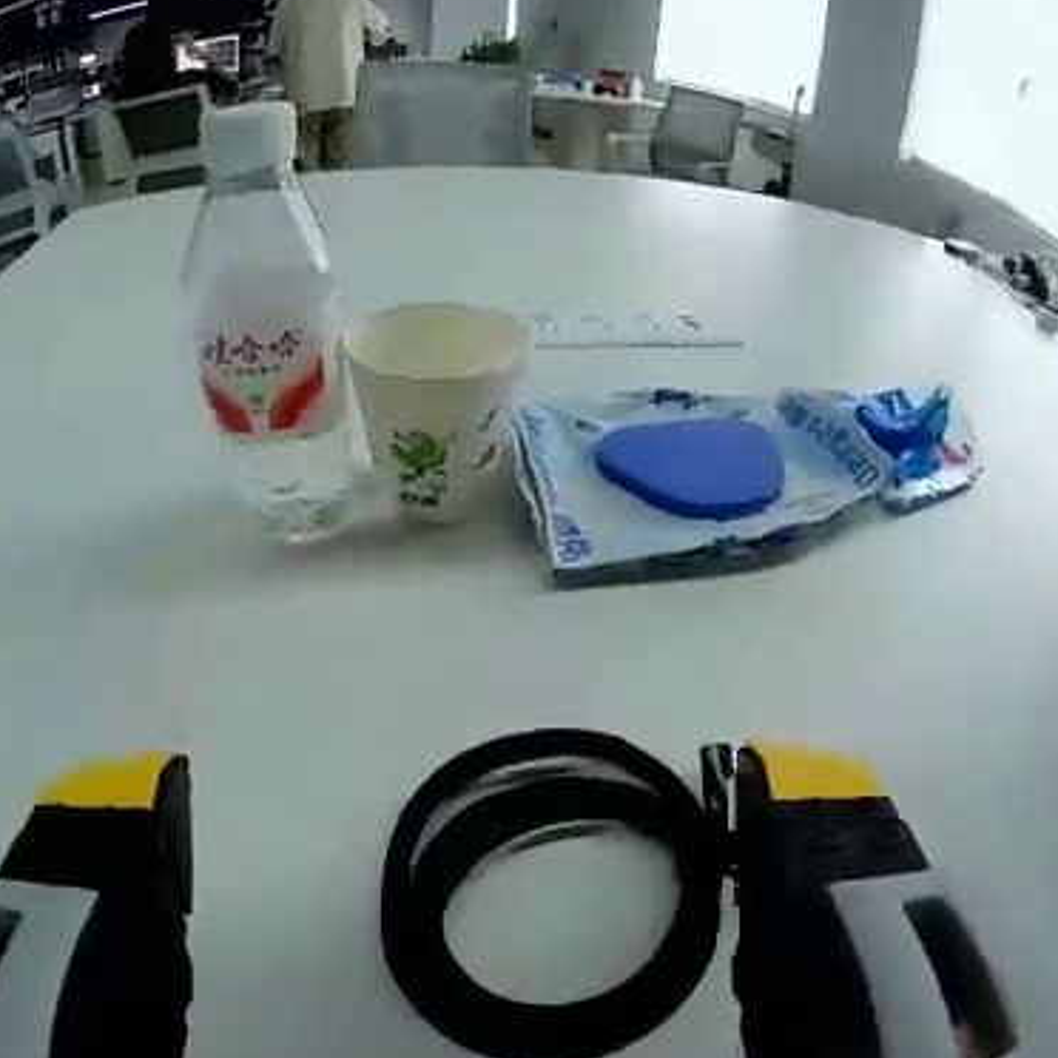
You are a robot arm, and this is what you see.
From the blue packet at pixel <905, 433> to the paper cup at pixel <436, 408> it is 315 millimeters.
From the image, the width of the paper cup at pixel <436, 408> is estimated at 58 millimeters.
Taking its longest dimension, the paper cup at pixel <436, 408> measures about 96 millimeters.
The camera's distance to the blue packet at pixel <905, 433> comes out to 314 millimeters.
